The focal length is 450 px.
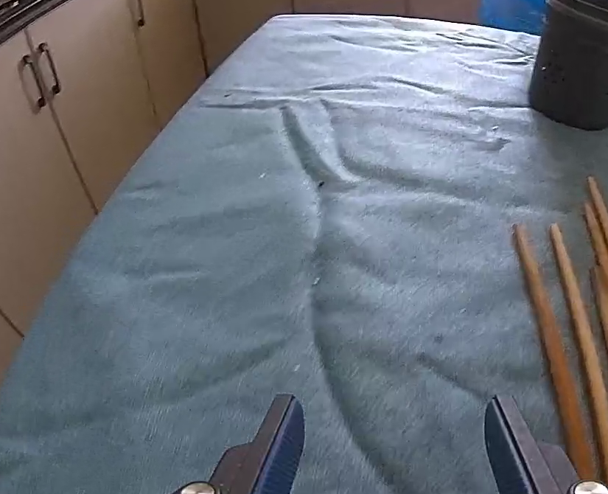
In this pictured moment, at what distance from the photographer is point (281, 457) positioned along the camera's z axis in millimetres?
98

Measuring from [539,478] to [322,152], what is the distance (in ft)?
0.78

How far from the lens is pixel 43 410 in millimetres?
172

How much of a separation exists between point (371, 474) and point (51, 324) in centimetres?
17.1

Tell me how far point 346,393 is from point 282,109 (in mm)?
225

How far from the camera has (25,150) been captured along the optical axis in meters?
0.82

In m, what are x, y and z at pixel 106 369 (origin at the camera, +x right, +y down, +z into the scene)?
(-0.091, 0.051, 0.185)

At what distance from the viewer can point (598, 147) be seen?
0.891ft

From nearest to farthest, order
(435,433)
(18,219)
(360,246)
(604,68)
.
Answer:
1. (435,433)
2. (360,246)
3. (604,68)
4. (18,219)

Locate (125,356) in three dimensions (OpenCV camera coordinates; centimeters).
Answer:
(-8.2, 4.6, 18.9)

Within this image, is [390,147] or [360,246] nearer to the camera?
[360,246]

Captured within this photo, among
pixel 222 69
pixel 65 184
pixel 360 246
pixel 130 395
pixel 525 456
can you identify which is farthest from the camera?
pixel 65 184

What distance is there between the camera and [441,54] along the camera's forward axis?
1.274 feet

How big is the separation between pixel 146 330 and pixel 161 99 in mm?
1305

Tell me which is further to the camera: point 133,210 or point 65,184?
point 65,184

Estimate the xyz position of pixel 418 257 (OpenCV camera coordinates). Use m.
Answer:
(0.055, 0.005, 0.213)

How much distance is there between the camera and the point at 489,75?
0.35 m

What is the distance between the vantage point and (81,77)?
961 mm

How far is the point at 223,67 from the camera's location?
0.39 m

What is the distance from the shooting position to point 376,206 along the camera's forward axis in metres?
0.24

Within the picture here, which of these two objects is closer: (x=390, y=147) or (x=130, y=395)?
(x=130, y=395)

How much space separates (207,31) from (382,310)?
1.55m

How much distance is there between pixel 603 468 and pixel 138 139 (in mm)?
1346
